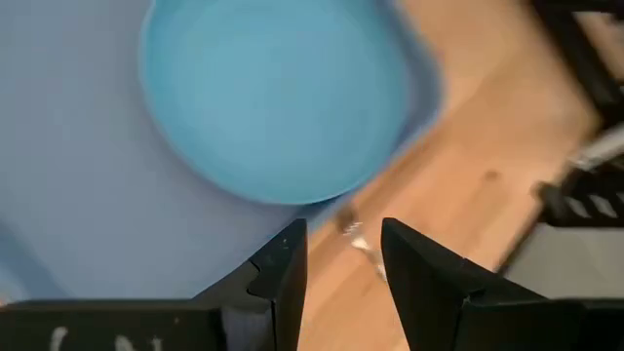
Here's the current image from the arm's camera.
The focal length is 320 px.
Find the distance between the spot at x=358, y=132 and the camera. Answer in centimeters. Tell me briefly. Looking through the camera, the spot at x=358, y=132 is about 35.1 cm away.
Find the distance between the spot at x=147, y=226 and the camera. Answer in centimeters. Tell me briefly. Looking through the camera, the spot at x=147, y=226 is about 26.8 cm away.
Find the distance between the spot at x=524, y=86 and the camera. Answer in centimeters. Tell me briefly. Looking through the camera, the spot at x=524, y=86 is about 48.7 cm away.
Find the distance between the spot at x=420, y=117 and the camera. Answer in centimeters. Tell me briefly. Looking through the camera, the spot at x=420, y=117 is about 39.7 cm away.
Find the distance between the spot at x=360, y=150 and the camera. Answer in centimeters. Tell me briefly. Looking through the camera, the spot at x=360, y=150 is about 33.5 cm away.
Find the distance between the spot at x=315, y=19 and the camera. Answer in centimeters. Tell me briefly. Looking through the camera, the spot at x=315, y=19 is about 33.7 cm away.
